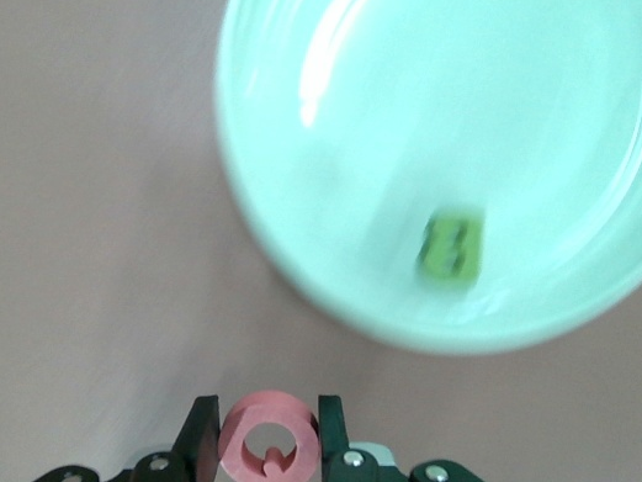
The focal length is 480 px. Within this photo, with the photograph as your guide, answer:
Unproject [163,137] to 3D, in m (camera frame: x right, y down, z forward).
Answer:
(-0.066, -0.043, 0.197)

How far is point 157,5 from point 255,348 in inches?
5.94

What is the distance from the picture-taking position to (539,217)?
0.698 feet

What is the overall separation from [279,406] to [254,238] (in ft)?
0.263

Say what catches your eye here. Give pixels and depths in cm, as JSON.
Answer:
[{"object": "pale green plate", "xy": [456, 134], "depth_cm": 20.5}]

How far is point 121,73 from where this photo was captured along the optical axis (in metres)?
0.191

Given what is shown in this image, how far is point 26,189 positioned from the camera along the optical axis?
0.196 meters

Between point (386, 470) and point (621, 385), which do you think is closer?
point (386, 470)

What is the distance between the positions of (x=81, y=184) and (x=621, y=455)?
291 mm

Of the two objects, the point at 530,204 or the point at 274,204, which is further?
the point at 530,204

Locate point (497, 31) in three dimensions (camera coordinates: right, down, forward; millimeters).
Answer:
(72, -86, 198)

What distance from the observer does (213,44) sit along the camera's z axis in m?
0.193

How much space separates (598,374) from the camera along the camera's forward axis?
9.28 inches

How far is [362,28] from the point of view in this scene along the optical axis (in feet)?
0.635

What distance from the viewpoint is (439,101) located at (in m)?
0.202

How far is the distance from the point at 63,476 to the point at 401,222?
6.04 inches

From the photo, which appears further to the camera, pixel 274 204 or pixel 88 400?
pixel 88 400

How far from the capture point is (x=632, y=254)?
204 mm
